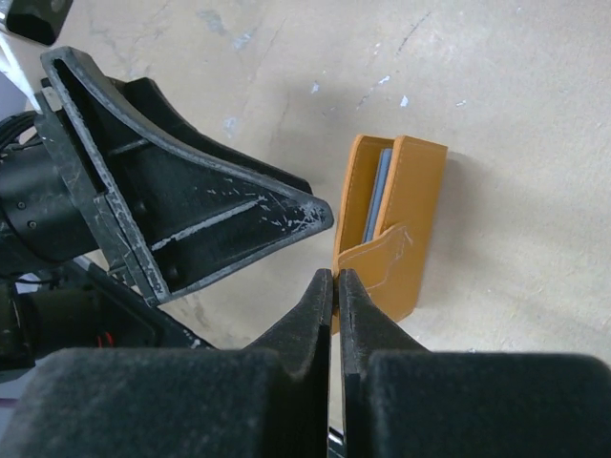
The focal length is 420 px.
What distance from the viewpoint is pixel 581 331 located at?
8.20 inches

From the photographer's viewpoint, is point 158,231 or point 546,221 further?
point 546,221

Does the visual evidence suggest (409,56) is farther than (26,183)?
Yes

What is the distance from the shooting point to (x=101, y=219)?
0.171m

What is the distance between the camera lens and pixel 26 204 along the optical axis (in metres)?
0.192

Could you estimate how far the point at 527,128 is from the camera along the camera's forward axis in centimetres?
22.5

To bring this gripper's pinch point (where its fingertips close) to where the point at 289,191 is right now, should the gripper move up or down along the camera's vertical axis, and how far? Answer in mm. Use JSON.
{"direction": "up", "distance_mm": 34}

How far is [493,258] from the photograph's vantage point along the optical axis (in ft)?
0.768

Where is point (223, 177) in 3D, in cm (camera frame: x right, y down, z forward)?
(-3.4, -2.1, 17.8)

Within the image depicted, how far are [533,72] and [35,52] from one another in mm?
245

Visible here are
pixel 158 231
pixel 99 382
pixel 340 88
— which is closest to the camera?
pixel 99 382

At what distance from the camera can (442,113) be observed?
0.826ft

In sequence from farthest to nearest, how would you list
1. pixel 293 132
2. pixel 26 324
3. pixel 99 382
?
1. pixel 26 324
2. pixel 293 132
3. pixel 99 382

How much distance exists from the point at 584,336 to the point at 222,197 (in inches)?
7.84

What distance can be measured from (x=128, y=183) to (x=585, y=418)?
0.173 m

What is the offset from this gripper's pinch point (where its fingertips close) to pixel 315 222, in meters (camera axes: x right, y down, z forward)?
(-0.006, -0.020, 0.041)

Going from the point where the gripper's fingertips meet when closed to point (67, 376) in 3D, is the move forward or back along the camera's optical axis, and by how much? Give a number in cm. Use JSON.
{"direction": "back", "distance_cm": 11.4}

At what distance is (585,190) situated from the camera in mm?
208

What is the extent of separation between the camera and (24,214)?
19.3cm

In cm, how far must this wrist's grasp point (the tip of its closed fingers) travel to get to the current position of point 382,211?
6.0

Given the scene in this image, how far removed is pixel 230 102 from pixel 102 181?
0.199 m

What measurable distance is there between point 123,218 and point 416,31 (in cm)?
21.0

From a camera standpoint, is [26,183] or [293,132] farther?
[293,132]

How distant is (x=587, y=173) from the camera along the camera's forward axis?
208mm

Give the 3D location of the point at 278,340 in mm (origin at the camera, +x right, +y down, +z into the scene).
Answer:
(-5, 23, 85)

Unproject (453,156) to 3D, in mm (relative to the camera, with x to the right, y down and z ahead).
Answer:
(91, -44, 248)

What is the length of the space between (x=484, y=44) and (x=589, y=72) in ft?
0.197
